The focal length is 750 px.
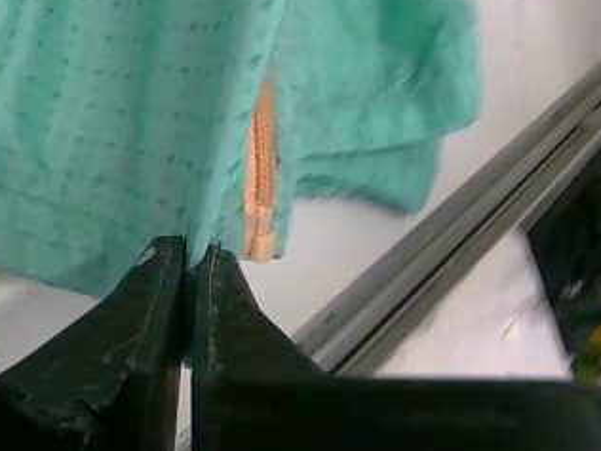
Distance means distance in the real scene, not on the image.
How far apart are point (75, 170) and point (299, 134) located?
0.10m

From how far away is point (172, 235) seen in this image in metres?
0.15

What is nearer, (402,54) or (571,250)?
(402,54)

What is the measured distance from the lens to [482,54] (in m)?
0.41

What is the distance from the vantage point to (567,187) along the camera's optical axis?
452 mm

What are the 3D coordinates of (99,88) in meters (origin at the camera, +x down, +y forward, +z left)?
(-0.037, 0.197, 0.055)

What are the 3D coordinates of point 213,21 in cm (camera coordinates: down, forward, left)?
(-4.5, 16.0, 1.9)

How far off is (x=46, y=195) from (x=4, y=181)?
0.01m

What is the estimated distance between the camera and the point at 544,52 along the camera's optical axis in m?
0.48

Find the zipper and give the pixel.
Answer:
(263, 176)

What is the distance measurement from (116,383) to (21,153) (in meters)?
0.13

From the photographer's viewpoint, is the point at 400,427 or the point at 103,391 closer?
the point at 400,427

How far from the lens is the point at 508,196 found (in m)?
0.41

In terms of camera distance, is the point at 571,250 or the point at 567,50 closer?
the point at 571,250

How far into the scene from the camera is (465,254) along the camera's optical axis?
36.3 centimetres

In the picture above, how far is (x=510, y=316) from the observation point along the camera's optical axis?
1.240 ft

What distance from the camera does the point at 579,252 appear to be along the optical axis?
17.10 inches

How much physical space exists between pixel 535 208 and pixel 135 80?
0.28m
